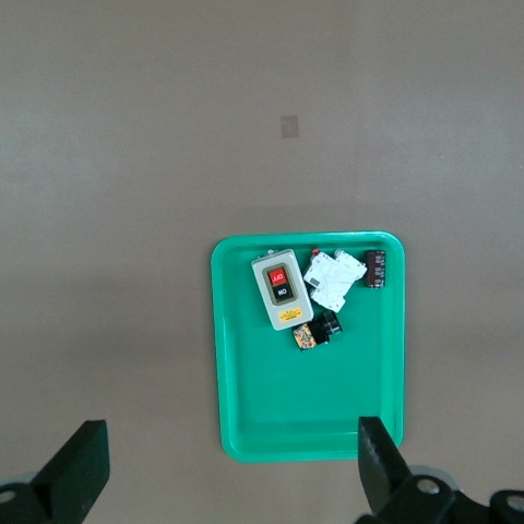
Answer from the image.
(1) Would a 0.16 m slot accommodate the green tray widthwise?
Solution: nope
(2) Report the depth value at the green tray. Give it in metres.
Solution: about 0.632 m
